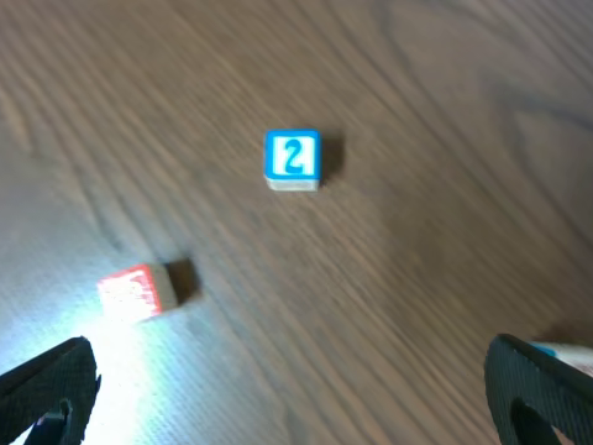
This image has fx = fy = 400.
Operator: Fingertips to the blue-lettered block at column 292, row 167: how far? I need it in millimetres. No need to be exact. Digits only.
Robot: 150
